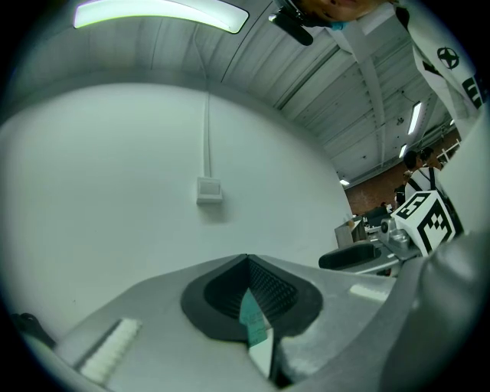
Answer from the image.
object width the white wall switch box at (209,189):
8.0 cm.
